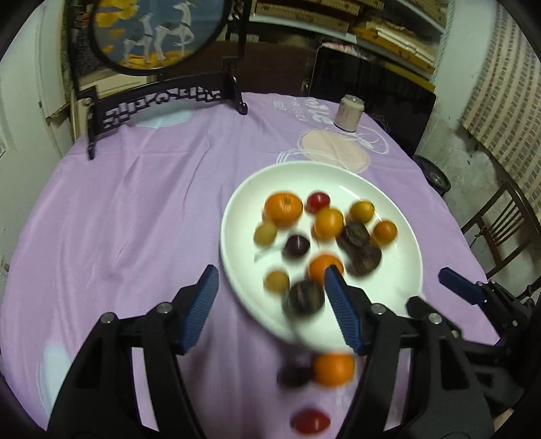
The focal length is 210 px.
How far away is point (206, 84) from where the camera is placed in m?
0.417

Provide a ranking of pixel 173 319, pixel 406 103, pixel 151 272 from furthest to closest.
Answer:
pixel 406 103 → pixel 151 272 → pixel 173 319

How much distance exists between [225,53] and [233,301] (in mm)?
1164

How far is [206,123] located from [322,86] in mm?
880

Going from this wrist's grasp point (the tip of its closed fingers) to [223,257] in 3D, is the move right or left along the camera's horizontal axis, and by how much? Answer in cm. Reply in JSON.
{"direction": "left", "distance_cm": 4.3}

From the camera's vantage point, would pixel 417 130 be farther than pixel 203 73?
Yes

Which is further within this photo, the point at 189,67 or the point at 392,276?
the point at 189,67

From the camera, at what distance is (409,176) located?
0.392 meters

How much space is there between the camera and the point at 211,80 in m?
0.417

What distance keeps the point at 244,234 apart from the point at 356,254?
0.421 ft

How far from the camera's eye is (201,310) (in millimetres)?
87

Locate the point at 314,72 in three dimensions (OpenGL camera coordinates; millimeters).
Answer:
(239, 764, -914)

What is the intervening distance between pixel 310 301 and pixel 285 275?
1.45 inches

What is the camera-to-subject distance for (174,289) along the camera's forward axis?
0.185 m

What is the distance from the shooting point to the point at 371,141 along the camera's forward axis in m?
0.467

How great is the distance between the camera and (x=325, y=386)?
130mm

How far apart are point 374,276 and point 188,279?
21.6 cm

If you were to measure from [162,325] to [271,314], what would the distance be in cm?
11.9

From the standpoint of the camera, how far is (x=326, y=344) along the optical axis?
146 mm

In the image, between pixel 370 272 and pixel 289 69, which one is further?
pixel 289 69

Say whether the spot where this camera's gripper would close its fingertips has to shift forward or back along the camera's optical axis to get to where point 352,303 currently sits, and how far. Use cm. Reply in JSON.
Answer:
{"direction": "back", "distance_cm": 4.9}

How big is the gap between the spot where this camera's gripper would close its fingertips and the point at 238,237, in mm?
94

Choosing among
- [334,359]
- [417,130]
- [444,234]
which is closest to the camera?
[334,359]

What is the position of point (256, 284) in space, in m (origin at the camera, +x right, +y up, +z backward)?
(-0.014, -0.069, -0.196)

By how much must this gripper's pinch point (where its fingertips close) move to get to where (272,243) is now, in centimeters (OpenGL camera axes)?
(0.2, 0.2, -9.8)

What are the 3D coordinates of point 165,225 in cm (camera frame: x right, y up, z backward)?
(-12.7, -1.4, -22.8)

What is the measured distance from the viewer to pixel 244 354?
0.518 ft
